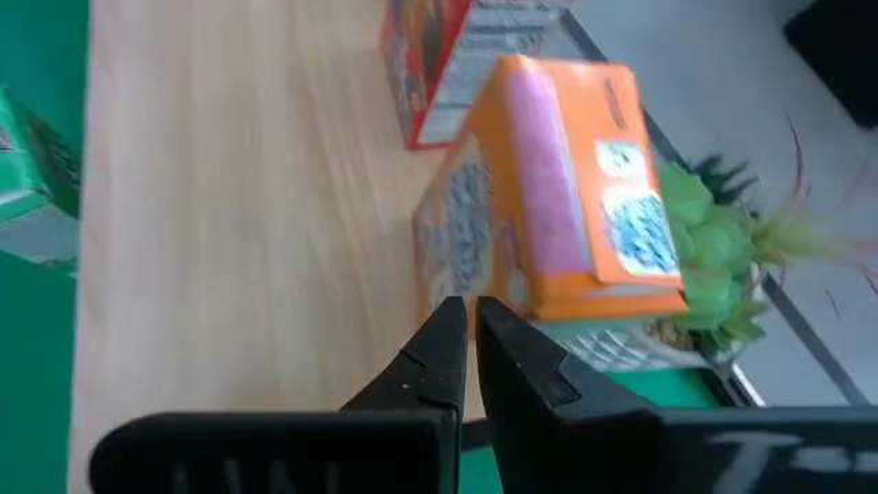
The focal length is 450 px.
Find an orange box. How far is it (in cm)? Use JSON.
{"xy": [543, 232], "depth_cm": 10.2}
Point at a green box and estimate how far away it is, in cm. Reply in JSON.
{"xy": [41, 169], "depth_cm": 22.5}
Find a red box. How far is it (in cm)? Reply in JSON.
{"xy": [446, 36], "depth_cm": 16.4}
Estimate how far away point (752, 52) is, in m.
1.66
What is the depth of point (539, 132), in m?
0.11
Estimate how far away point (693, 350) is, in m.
0.26
